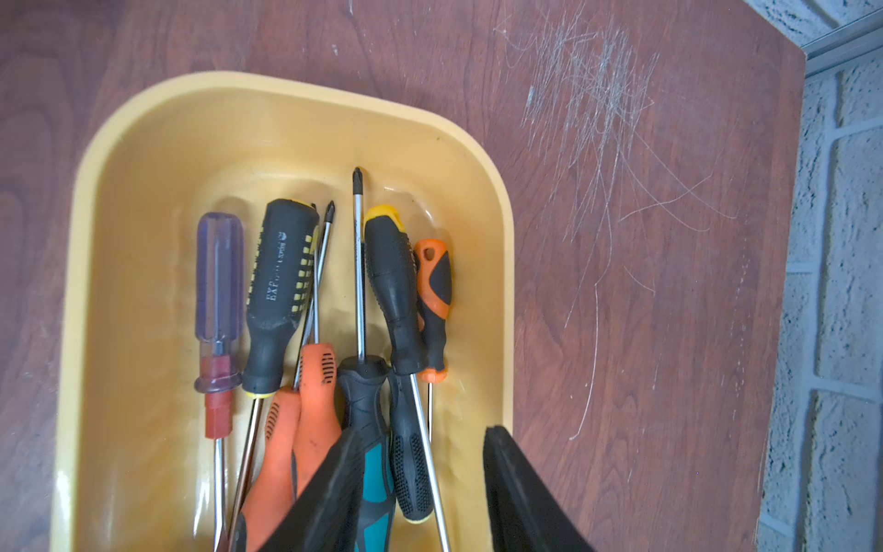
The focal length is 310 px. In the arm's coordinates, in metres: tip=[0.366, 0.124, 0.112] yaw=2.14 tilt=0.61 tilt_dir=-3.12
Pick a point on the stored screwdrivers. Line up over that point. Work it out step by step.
Stored screwdrivers: at (282, 286)
Where the gripper would land: (382, 381)
Gap right in the picture ≈ -0.049 m
Gap up in the picture ≈ 0.046 m
Picture right, in the arm's axes = (cos(yaw), sin(yaw)) = (cos(2.14), sin(2.14)) = (-0.539, 0.842)
Picture up, in the arm's axes = (-sin(yaw), cos(yaw)) = (-0.842, -0.539)
Move = gap right × picture right + gap up × picture up = -0.049 × (-0.539, 0.842) + 0.046 × (-0.842, -0.539) = (-0.012, -0.066) m
Goal = tip + move = (0.366, 0.124) + (-0.012, -0.066) = (0.354, 0.058) m
Length of the move = √((-0.012)² + (-0.066)²) = 0.067 m
Lined up already (within 0.02 m)? 0.067 ≥ 0.02, so no
